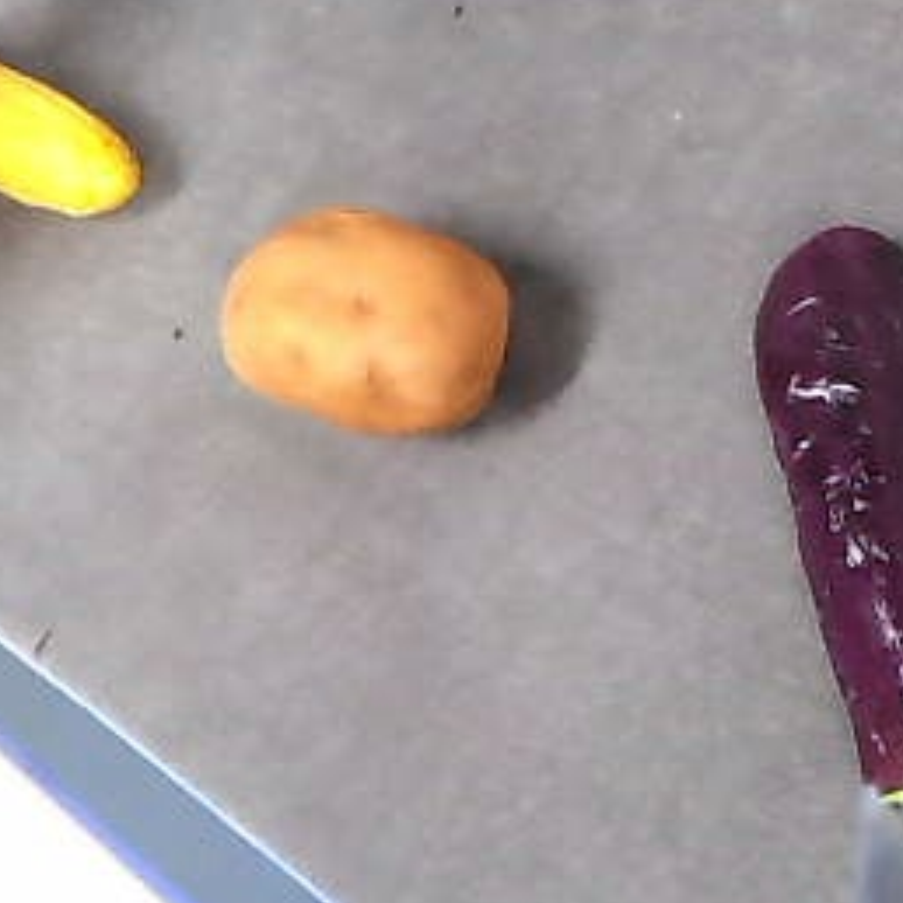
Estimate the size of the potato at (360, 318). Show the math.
True size ≈ 8.5 cm
Edge pixels: (231, 275), (500, 365)
Apparent size = √((500 - 231)² + (365 - 275)²) = 284 px
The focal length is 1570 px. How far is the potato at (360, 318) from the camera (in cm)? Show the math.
Depth = focal length · true size / apparent size = 1570 · 8.5 / 284 = 47.0 cm
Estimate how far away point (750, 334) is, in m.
0.44
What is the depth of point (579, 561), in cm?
44.1
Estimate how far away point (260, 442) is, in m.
0.50
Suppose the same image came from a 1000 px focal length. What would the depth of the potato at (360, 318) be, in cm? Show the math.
Depth = focal length · true size / apparent size = 1000 · 8.5 / 284 = 29.9 cm
